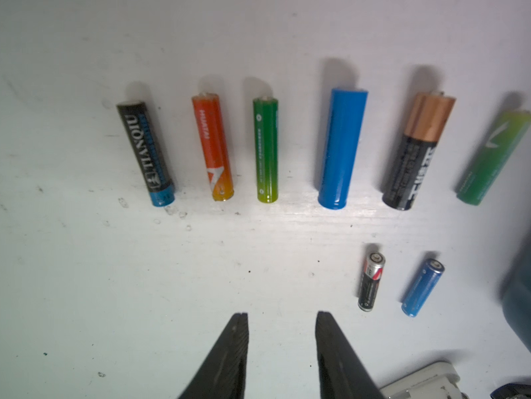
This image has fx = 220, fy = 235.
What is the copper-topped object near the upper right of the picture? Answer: It is a battery with a copper and black casing.
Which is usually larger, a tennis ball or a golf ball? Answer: A tennis ball is larger than a golf ball.
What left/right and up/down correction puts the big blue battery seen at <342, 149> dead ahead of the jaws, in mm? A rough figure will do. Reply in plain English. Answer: 23mm to the right and 63mm up.
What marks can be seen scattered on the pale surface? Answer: Small dark specks and smudges are scattered across it.
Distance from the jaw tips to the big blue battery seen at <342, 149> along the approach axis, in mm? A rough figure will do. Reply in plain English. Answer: 28mm along the approach axis.
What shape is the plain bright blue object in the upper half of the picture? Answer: It is a long cylinder.
